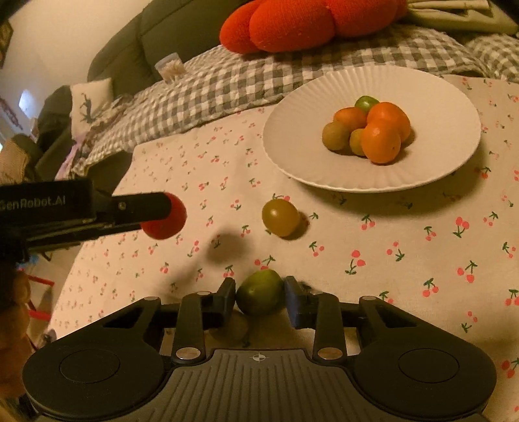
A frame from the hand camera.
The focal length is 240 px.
Which is nearer to us in this shot, the white plate or the green fruit?
the green fruit
the olive-green tomato broader than 6 centimetres
nope
Where along the depth axis is the cherry-print cloth, counting from the camera, in centimetres? Roughly is fine. Write numbers in words.
sixteen centimetres
How far from the camera would you say the olive-green tomato is, in centimetres? Roughly is fine. Write numbers in words.
nineteen centimetres
how far is it the olive-green tomato at (281,217) to the green fruit at (259,295)
Use centimetres. Roughly is fine. Write numbers in words.
seven centimetres
